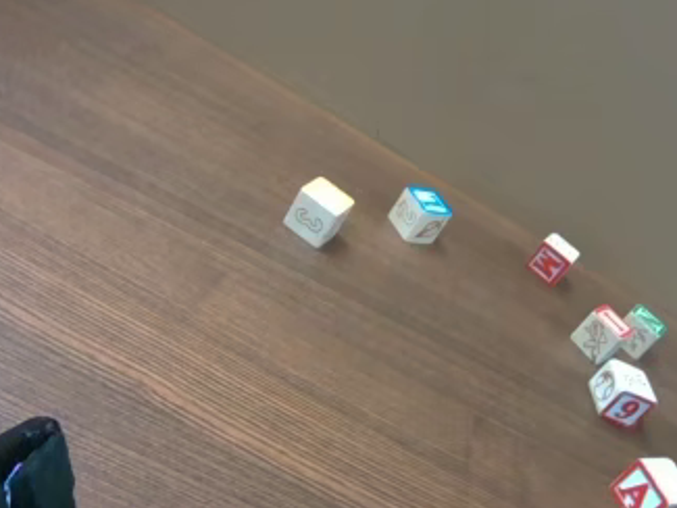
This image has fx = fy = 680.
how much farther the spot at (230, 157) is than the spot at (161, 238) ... 0.098 metres.
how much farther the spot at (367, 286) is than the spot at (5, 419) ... 0.175 metres.
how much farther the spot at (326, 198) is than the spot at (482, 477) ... 0.081 metres.
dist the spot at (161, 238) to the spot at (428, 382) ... 0.171 metres.
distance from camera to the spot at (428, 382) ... 0.395 metres.
